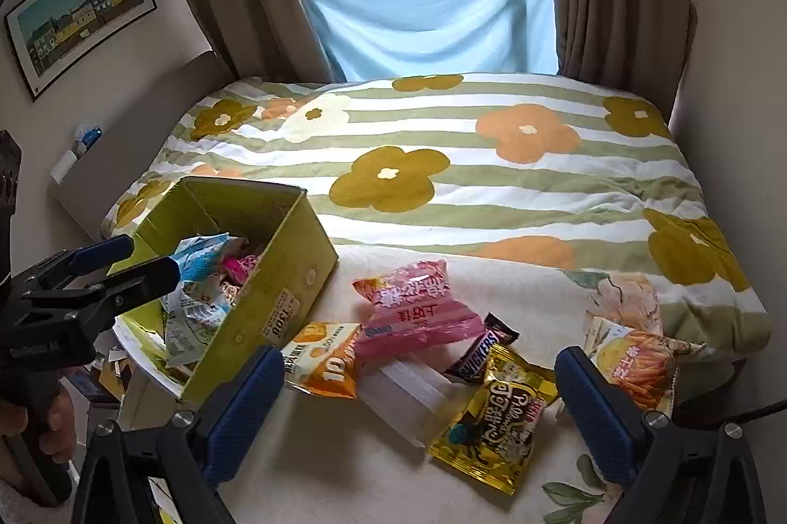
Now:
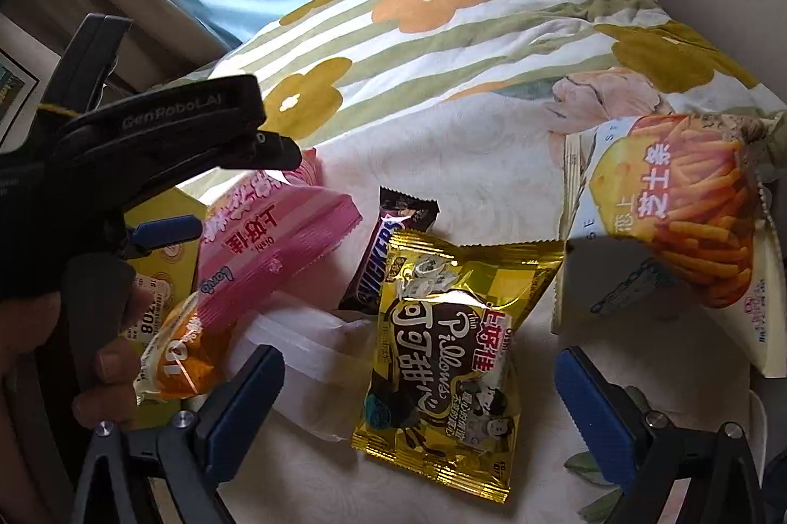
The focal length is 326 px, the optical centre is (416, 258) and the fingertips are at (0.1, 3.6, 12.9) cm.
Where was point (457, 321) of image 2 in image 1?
[522, 397]
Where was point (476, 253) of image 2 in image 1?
[534, 369]
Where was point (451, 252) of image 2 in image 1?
[522, 364]
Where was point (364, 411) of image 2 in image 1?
[448, 432]
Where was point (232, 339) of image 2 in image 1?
[366, 368]
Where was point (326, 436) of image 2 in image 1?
[416, 442]
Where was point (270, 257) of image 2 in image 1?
[421, 332]
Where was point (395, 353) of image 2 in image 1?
[486, 405]
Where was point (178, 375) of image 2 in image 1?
[339, 382]
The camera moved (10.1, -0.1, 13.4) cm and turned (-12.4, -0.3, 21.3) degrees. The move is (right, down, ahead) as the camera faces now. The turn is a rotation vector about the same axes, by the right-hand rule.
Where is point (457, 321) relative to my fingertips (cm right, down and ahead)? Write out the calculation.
Match in image 1: (522, 397)
Lens distortion: too large to triangulate
Estimated depth ≈ 12.6 cm
Right of the camera = (x - centre x) · depth / focal length = (457 - 416) · 12.6 / 326 = 1.6 cm
Down from the camera = (y - centre y) · depth / focal length = (321 - 258) · 12.6 / 326 = 2.4 cm
From the fingertips = (right, down, depth) - fingertips = (1.6, 2.4, 12.6) - (0.1, 3.6, 12.9) = (1.5, -1.2, -0.3) cm
Would the fingertips close on that exact spot? maybe
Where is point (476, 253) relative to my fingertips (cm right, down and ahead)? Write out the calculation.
Match in image 1: (534, 369)
Lens distortion: too large to triangulate
Estimated depth ≈ 14.5 cm
Right of the camera = (x - centre x) · depth / focal length = (476 - 416) · 14.5 / 326 = 2.7 cm
Down from the camera = (y - centre y) · depth / focal length = (253 - 258) · 14.5 / 326 = -0.2 cm
From the fingertips = (right, down, depth) - fingertips = (2.7, -0.2, 14.5) - (0.1, 3.6, 12.9) = (2.6, -3.8, 1.6) cm
Would the fingertips close on that exact spot? no
